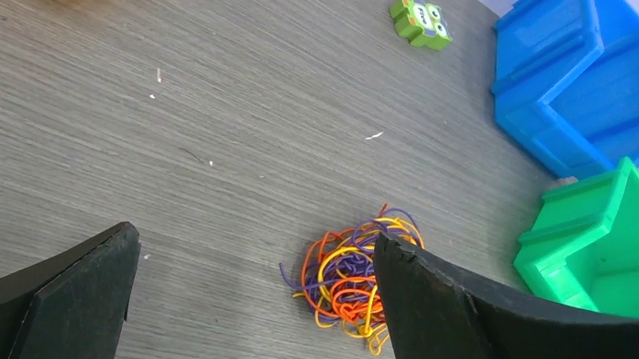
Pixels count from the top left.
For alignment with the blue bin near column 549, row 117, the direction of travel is right.
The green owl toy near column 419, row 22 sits 0.371 m from the gripper's fingertips.
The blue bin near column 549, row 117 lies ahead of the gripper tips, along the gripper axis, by 0.248 m.
